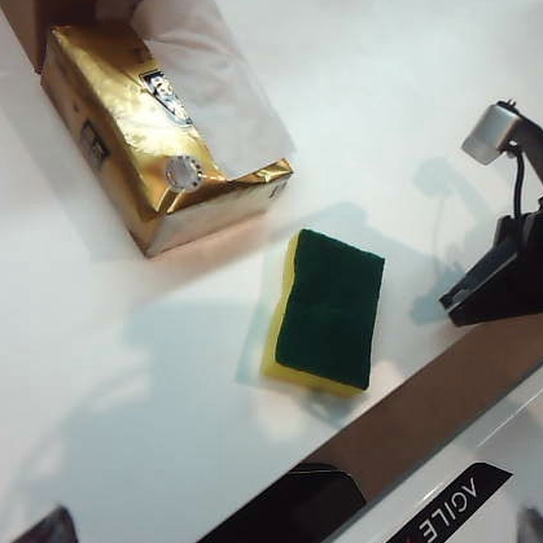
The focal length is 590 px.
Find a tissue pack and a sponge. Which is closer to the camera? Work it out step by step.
Tissue pack: pixel (131, 127), depth ~ 34.8 cm
Sponge: pixel (319, 341), depth ~ 39.2 cm
Comparison: 34.8 < 39.2
Closer to the camera: tissue pack
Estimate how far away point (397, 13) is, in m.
0.581
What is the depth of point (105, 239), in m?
0.378
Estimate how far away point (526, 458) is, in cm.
47.8
